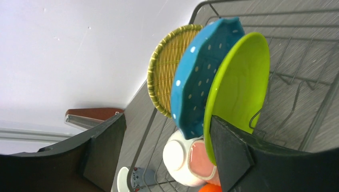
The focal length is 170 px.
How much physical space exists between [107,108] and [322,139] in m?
0.627

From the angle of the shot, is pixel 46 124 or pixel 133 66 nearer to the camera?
pixel 133 66

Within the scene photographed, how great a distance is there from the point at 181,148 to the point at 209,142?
0.164 m

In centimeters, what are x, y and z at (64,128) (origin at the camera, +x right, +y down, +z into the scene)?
(-42.8, 13.3, 70.0)

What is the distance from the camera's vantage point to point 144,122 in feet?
1.885

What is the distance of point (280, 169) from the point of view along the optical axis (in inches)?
2.16

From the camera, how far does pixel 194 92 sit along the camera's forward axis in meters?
0.214

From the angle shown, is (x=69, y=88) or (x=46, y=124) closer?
(x=69, y=88)

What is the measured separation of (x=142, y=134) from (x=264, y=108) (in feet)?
1.254

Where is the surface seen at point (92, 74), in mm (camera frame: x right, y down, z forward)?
(-254, -75, 564)

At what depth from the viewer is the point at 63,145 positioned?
0.079 metres

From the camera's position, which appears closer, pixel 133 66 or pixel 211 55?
pixel 211 55

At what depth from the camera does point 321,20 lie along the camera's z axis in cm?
27.1

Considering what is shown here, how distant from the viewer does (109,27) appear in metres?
0.480

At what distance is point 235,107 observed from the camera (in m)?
0.209

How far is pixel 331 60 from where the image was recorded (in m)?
0.251

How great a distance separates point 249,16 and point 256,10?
1.9 centimetres

